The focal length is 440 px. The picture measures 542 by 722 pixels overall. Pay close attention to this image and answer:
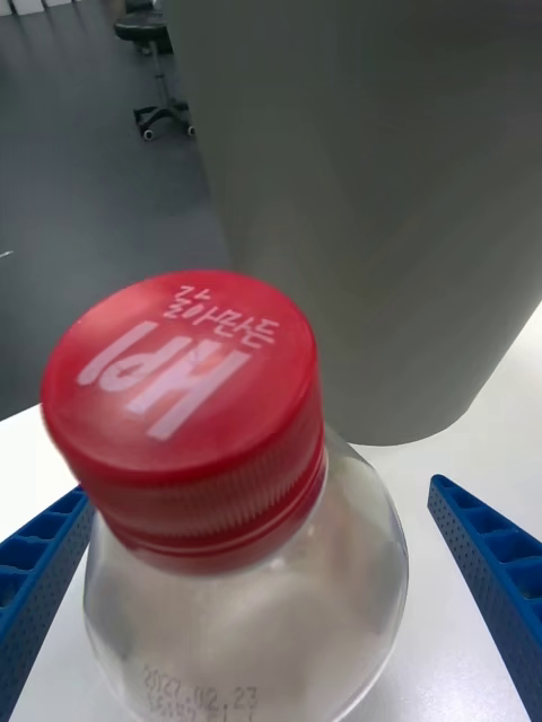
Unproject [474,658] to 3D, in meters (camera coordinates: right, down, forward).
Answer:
(0.095, 0.136, 0.202)

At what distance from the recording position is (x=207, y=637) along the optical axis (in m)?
0.066

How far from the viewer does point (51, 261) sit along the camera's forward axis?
1806mm

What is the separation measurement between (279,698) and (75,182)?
8.304 feet

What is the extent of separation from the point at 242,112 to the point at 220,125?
0.017m

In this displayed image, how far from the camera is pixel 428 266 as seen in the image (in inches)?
6.42

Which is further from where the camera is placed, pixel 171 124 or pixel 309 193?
pixel 171 124

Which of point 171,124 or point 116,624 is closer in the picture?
point 116,624

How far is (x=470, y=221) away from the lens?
0.147 meters

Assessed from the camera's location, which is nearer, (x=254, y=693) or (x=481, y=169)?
(x=254, y=693)

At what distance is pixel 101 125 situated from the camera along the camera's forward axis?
102.90 inches

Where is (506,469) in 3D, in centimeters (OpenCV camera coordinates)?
(14.0, 6.3, 26.1)

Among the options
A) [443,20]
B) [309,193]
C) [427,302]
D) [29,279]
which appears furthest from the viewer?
[29,279]

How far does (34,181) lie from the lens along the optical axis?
223.0 cm

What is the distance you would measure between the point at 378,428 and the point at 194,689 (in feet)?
0.688

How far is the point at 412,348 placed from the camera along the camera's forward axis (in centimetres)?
20.3

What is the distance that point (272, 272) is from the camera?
19.6cm

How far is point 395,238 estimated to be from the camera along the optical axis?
0.506ft

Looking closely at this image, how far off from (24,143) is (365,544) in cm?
310.9

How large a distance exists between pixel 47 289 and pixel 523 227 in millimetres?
1828

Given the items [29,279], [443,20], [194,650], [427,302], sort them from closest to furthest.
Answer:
[194,650]
[443,20]
[427,302]
[29,279]

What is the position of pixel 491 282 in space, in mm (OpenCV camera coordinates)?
(87, -32, 172)

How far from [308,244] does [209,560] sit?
0.136 meters
